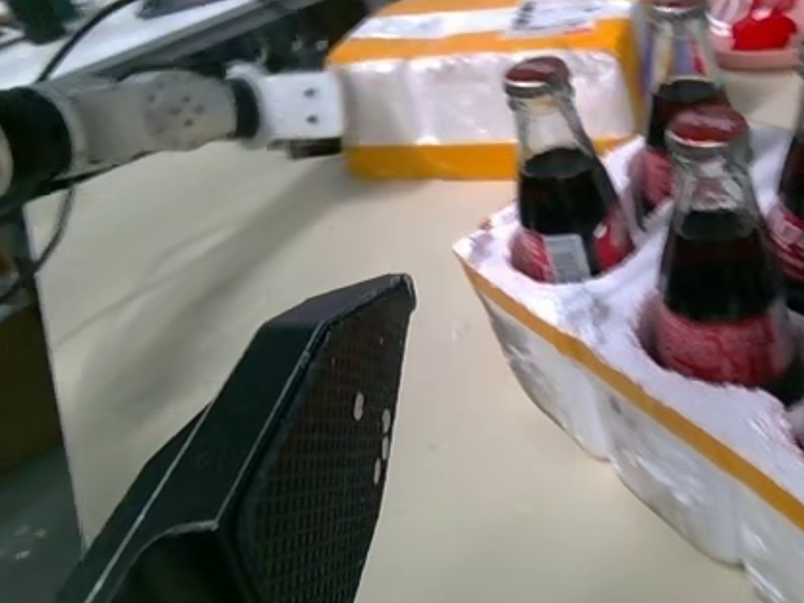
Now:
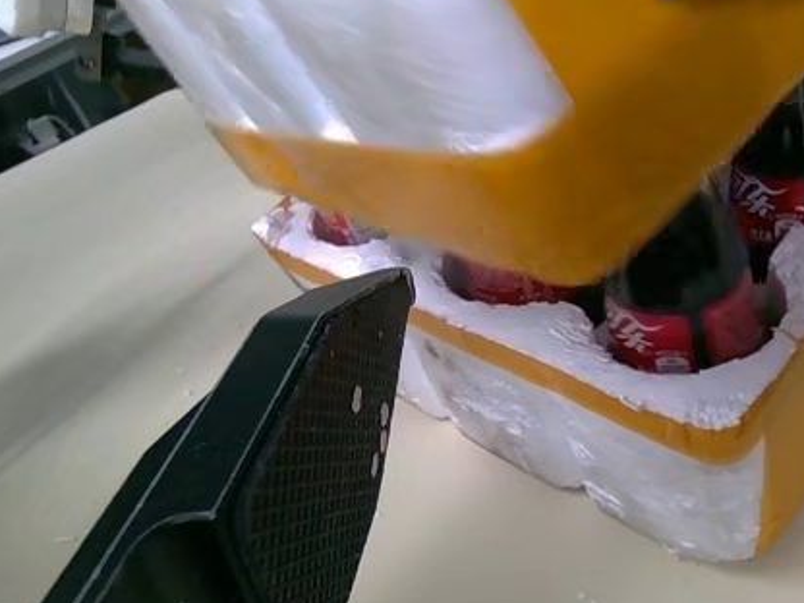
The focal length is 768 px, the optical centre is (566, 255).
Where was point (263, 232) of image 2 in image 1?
[465, 254]
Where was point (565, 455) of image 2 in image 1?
[732, 535]
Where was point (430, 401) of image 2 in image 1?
[594, 443]
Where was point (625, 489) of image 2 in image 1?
[794, 591]
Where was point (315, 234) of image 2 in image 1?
[513, 264]
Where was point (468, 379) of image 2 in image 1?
[647, 441]
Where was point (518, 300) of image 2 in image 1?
[715, 378]
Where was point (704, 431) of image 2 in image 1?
out of view
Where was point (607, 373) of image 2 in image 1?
out of view
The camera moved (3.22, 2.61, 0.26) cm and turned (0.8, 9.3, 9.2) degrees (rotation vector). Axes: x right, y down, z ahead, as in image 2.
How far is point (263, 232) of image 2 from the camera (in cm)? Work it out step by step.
Same point in image 1: (465, 254)
Lens distortion: small
Without the rotation = (465, 254) rotated by (-0.8, -9.3, -9.2) degrees = (337, 292)
Disparity in x = 337 − 263 = 74 px
Pixels from centre = 337 − 566 = -229 px
Depth = (focal length × move right − pixels from centre × move ahead) ÷ disparity = (768 × 3.22 − (-229) × 0.26) ÷ 74 = (2472.96 − (-59.54)) ÷ 74 = 2532.5 ÷ 74 = 34.2 cm
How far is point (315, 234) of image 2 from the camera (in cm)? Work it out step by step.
Same point in image 1: (513, 264)
Lens distortion: small
Without the rotation = (513, 264) rotated by (-0.8, -9.3, -9.2) degrees = (389, 294)
Disparity in x = 389 − 315 = 74 px
Pixels from centre = 389 − 566 = -177 px
Depth = (focal length × move right − pixels from centre × move ahead) ÷ disparity = (768 × 3.22 − (-177) × 0.26) ÷ 74 = (2472.96 − (-46.02)) ÷ 74 = 2518.98 ÷ 74 = 34.0 cm
